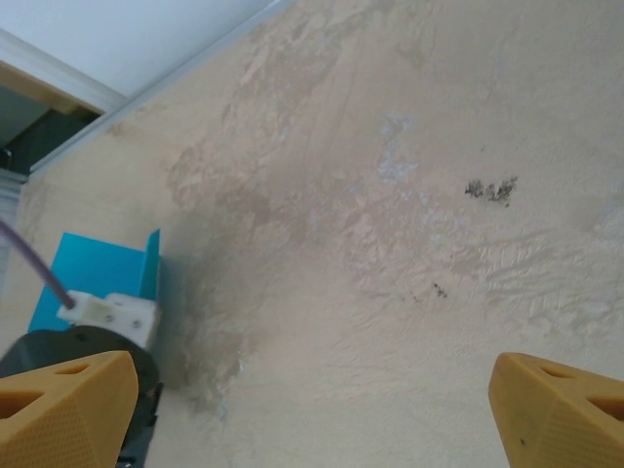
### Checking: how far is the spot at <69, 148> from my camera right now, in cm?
65.2

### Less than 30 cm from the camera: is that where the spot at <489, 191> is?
yep

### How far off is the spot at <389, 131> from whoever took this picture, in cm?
30.5

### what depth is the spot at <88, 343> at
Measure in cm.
20.5

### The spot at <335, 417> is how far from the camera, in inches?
10.8

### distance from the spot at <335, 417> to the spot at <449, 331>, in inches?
4.1

